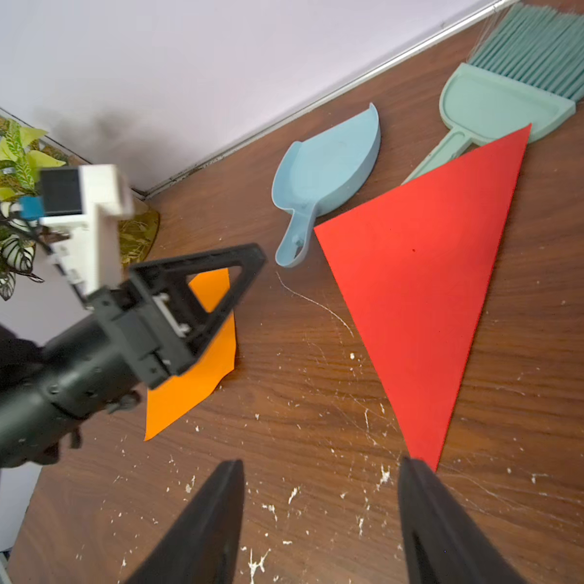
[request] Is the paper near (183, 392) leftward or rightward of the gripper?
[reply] That's left.
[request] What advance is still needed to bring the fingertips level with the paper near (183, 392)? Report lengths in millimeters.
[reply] Approx. 268 millimeters.
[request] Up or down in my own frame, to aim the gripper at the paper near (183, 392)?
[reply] Go down.
